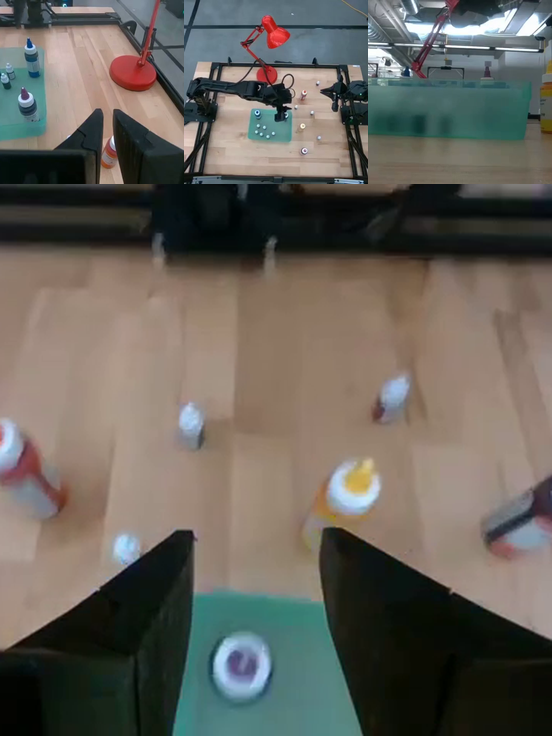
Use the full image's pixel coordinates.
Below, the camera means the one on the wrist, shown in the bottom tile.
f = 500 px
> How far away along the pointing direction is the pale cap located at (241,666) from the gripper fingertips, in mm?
148 millimetres
